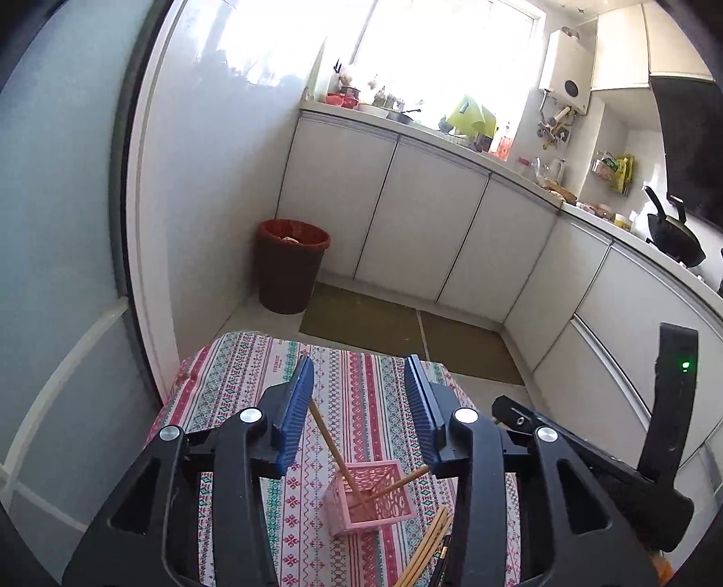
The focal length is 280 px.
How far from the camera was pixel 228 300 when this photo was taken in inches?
34.39

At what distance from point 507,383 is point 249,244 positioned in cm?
117.7

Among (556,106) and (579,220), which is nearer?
(579,220)

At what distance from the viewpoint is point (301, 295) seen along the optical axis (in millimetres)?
1042

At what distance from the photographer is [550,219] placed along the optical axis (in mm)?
1040

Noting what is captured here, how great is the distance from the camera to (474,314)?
4.336 feet

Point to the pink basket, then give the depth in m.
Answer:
[368,501], 0.263 m

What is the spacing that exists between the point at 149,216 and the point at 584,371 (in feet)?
3.847

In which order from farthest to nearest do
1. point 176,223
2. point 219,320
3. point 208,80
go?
point 219,320
point 176,223
point 208,80

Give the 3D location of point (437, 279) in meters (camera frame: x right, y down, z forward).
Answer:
(0.345, -0.070, 1.237)

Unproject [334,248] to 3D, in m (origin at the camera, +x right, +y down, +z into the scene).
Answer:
(-0.119, -0.203, 1.188)

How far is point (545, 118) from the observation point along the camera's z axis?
1.193 m

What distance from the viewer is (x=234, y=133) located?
0.537 meters

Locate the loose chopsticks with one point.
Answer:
[427,551]

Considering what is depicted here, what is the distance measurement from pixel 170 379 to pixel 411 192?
3.335ft

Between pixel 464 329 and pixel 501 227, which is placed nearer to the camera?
pixel 501 227

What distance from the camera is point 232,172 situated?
0.614 metres

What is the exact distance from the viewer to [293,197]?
3.560ft

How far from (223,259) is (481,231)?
1.003 metres

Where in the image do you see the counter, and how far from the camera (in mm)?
(362, 384), 498 mm
